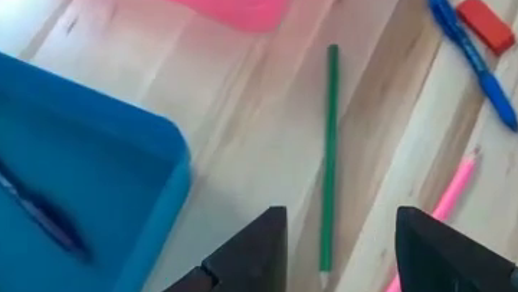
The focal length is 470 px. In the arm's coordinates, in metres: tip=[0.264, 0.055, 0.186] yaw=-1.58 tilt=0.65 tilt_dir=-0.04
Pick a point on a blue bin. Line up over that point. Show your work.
Blue bin: pixel (16, 176)
Where the gripper would land: (316, 271)
Gap right in the image ≈ -0.203 m
Gap up in the image ≈ 0.062 m
Image right, in the arm's axes = (cos(yaw), sin(yaw)) = (cos(-1.58), sin(-1.58)) = (-0.009, -1.000)
Image up, in the arm's axes = (-sin(yaw), cos(yaw)) = (1.000, -0.009)
Move = gap right × image right + gap up × image up = -0.203 × (-0.009, -1.000) + 0.062 × (1.000, -0.009) = (0.064, 0.202) m
Target = tip + move = (0.264, 0.055) + (0.064, 0.202) = (0.328, 0.257) m
Length of the move = √(0.064² + 0.202²) = 0.212 m
Lined up before moving (within 0.02 m)? 0.212 ≥ 0.02, so no
